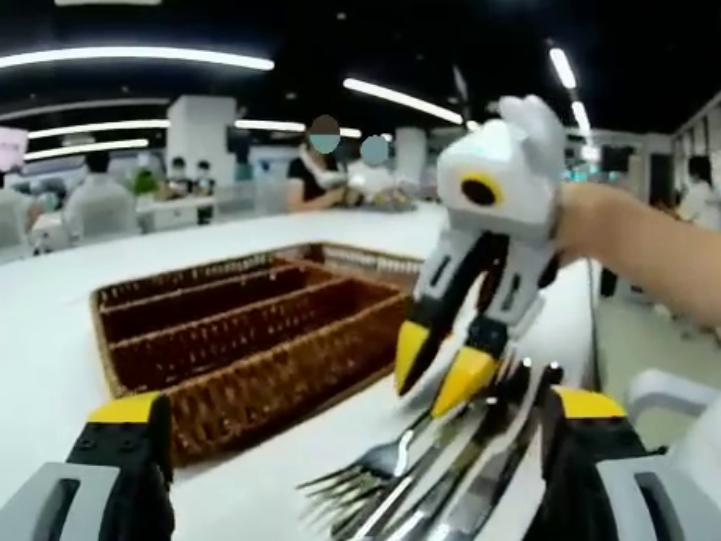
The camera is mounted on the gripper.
Operator: For this image, is point (228,152) less than 200 centimeters away from the camera? (yes/no)
Robot: no
Operator: Is point (557,248) nearer to the point the photo was taken from than point (149,228)? (yes/no)
Robot: yes
Operator: From where the camera sits, does point (232,176) lie nearer than point (199,187)? (yes/no)
Robot: no
Operator: Tell me the distance from the camera to point (127,113). Report lengths in cm. Answer in a sentence.
Robot: The scene depth at point (127,113) is 302 centimeters.
